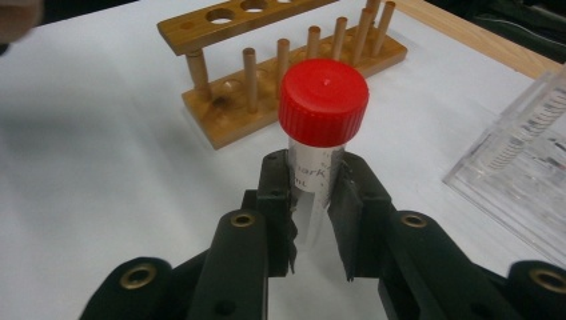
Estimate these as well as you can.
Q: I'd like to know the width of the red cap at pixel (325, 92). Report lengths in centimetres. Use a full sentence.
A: The true width of the red cap at pixel (325, 92) is 1.6 cm.
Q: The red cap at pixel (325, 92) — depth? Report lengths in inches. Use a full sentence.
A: The estimated depth of the red cap at pixel (325, 92) from the camera is 2.1 in.
